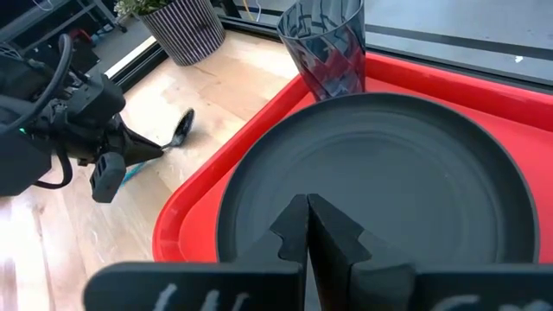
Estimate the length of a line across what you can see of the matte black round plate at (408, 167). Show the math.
Real span ≈ 24.2 cm
Edge pixels: (232, 176), (523, 179)
Apparent span = sqrt((523 - 232)^2 + (179 - 176)^2) = 291 px
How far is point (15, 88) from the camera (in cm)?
28.0
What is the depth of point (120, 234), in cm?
36.1
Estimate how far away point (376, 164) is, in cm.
27.5
